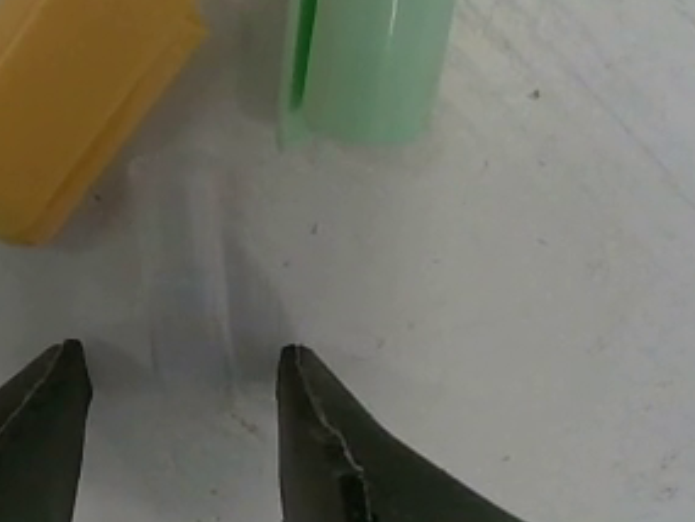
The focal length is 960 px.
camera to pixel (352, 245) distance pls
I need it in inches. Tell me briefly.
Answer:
6 in, roughly.
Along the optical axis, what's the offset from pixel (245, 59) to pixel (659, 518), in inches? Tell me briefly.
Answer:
Roughly 2 in farther from the camera.
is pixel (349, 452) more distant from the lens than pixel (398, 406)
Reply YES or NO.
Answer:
NO.
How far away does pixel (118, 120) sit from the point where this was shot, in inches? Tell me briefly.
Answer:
Depth: 5 in.
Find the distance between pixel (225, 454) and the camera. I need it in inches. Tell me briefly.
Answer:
Roughly 6 in from the viewpoint.
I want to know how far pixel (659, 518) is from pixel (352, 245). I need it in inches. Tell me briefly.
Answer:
My estimate is 3 in.
